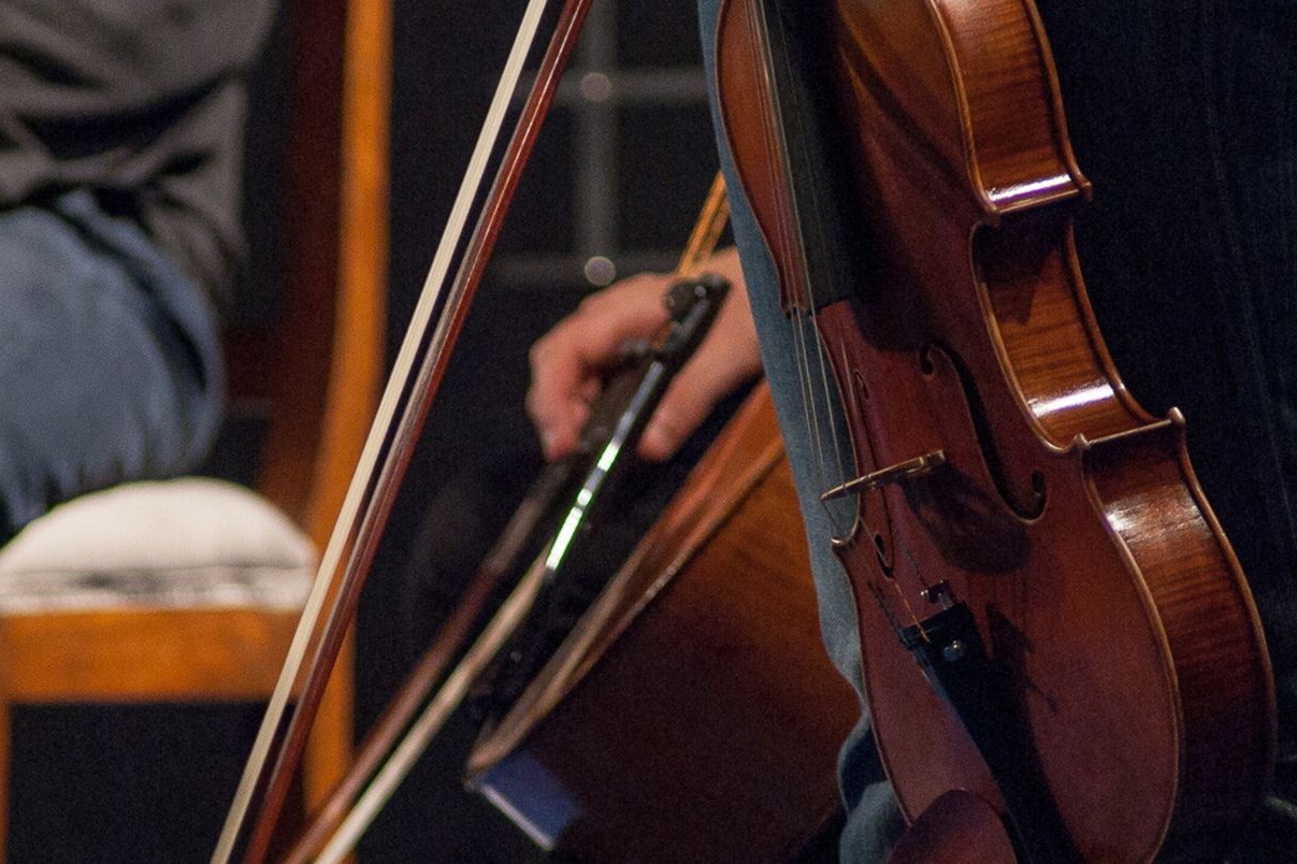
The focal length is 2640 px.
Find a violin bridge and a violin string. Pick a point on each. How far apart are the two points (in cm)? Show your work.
Violin bridge: pixel (889, 476), depth: about 87.6 cm
Violin string: pixel (803, 273), depth: about 90.9 cm
Gap across the image: about 7.2 cm
Depth gap = 90.9 - 87.6 = 3.3 cm
Total distance = sqrt(gap across the image^2 + depth gap^2) = sqrt(7.2^2 + 3.3^2) = 7.9 cm
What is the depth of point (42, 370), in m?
1.142
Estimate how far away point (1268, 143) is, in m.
0.852
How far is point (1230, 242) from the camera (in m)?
0.854
